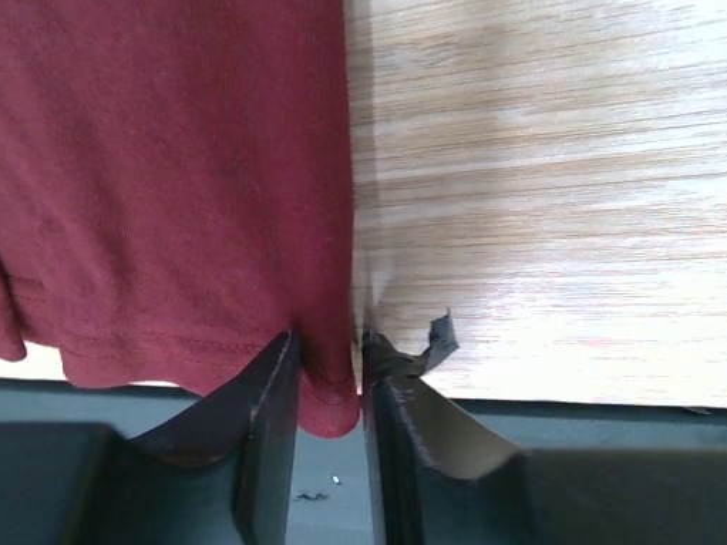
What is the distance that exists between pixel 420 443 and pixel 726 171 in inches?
2.96

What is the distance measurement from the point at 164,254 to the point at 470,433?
0.098 meters

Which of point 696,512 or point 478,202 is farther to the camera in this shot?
point 478,202

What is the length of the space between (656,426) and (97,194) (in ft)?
0.502

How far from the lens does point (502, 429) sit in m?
0.154

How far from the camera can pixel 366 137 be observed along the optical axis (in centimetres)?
11.6

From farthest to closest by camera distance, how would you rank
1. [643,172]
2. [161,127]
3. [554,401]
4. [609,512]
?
[554,401] → [161,127] → [643,172] → [609,512]

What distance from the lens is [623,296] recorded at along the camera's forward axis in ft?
0.403

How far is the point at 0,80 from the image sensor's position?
0.129 m

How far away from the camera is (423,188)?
0.393 ft

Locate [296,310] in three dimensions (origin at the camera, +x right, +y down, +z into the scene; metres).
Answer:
(-0.018, 0.010, 0.148)

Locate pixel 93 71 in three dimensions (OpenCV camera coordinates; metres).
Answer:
(-0.061, -0.045, 0.123)

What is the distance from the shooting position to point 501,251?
0.406 feet

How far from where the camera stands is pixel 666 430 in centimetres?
14.0

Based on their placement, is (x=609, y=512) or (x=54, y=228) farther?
(x=54, y=228)

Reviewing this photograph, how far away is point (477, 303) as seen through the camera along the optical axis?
0.438 feet

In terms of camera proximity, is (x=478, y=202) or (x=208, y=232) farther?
(x=208, y=232)

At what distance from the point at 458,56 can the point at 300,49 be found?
0.030 m

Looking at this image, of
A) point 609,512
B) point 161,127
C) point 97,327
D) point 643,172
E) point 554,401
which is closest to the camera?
point 609,512

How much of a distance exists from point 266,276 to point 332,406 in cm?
4.5

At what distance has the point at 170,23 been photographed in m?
0.112

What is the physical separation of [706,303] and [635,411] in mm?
36

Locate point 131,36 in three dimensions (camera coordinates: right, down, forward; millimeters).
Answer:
(-49, -50, 116)
